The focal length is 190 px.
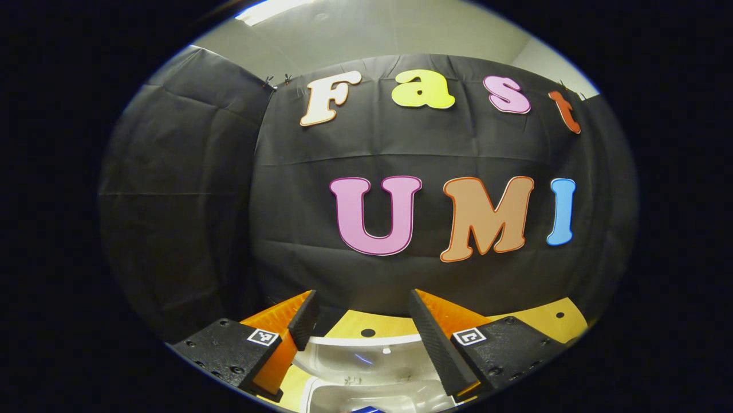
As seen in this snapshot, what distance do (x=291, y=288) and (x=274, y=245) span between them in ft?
0.824

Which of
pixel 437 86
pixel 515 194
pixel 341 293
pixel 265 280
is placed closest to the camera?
pixel 515 194

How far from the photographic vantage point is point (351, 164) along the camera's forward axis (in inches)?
22.60

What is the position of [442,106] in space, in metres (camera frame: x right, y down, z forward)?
(0.261, -0.396, 0.489)

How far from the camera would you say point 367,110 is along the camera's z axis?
0.564m

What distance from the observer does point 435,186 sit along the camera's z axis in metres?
0.501

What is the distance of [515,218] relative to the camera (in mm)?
438

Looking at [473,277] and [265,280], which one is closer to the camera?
[473,277]

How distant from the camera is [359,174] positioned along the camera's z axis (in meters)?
0.567

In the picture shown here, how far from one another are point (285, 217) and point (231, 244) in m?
0.266

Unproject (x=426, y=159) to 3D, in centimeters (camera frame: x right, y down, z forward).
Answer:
(18.1, -16.8, 50.6)

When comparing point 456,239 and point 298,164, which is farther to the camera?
point 298,164

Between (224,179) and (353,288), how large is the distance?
0.686 meters

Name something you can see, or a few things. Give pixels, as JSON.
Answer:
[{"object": "garbage bin", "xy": [366, 396]}]

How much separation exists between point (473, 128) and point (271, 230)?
34.67 inches

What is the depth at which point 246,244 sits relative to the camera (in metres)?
0.646

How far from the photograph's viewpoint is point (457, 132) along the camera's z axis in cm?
47.8

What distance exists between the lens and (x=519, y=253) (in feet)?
1.478
